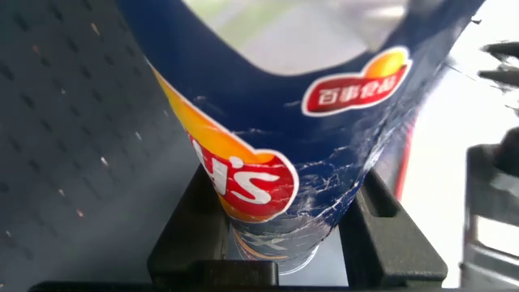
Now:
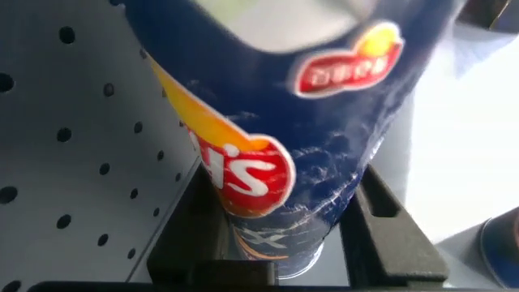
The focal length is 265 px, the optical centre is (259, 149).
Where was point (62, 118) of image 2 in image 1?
[112, 54]
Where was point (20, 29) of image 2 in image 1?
[111, 22]
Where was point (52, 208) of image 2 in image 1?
[97, 86]
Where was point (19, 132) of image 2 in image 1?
[99, 53]
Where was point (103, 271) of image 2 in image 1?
[104, 131]
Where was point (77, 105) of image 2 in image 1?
[118, 52]
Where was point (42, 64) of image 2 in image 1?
[112, 34]
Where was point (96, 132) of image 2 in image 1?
[121, 66]
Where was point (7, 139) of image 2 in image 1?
[95, 53]
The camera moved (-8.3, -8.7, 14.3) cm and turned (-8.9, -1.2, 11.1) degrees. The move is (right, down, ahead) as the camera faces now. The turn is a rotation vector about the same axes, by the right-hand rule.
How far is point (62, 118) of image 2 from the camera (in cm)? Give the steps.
Match in image 1: (112, 54)
Lens distortion: small
Corrected for the turn = (112, 54) rotated by (8.9, 1.2, -11.1) degrees = (90, 38)
Shift in y = 38 - 118 = -80 px
Pixels from centre = 38 - 149 = -111 px
Depth = (focal length · move down - pixels from centre · move ahead) / shift = (265 · (-8.7) - (-111) · 14.3) / (-80) = (-2305.5 - (-1587.3)) / (-80) = -718.2 / (-80) = 9.0 cm
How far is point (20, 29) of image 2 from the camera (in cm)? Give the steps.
Match in image 1: (111, 22)
Lens distortion: small
Corrected for the turn = (111, 22) rotated by (8.9, 1.2, -11.1) degrees = (79, 3)
Shift in x = 79 - 20 = 59 px
Pixels from centre = 79 - 259 = -180 px
Depth = (focal length · move right - pixels from centre · move ahead) / shift = (265 · (-8.3) - (-180) · 14.3) / 59 = (-2199.5 - (-2574)) / 59 = 374.5 / 59 = 6.3 cm
